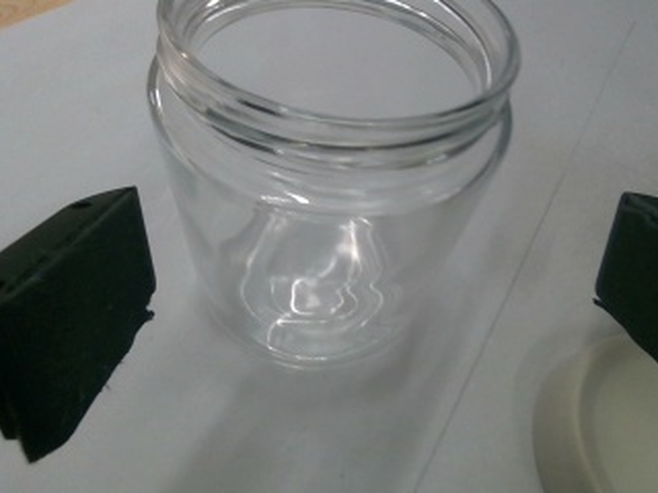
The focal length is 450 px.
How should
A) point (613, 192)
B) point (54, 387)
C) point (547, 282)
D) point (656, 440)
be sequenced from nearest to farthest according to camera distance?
point (54, 387) → point (656, 440) → point (547, 282) → point (613, 192)

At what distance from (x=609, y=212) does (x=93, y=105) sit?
0.260m

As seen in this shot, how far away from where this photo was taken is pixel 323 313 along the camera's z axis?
168mm

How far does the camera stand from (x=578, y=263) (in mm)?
193

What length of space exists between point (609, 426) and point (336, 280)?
103 millimetres

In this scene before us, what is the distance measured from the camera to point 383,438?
0.144 meters

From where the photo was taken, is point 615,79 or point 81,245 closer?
point 81,245

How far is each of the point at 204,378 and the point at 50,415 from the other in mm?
89

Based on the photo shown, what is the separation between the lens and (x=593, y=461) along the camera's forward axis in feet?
0.413

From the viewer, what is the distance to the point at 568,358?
16.6 cm

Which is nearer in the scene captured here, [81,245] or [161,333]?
[81,245]

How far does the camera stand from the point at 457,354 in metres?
0.163

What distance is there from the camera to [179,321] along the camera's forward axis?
0.162 meters

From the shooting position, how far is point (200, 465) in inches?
5.33

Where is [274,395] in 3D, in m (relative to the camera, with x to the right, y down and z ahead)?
(-0.018, 0.050, 0.149)

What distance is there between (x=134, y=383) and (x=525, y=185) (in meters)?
0.192

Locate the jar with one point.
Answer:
(334, 185)

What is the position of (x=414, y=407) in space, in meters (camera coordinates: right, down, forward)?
(0.029, 0.055, 0.150)
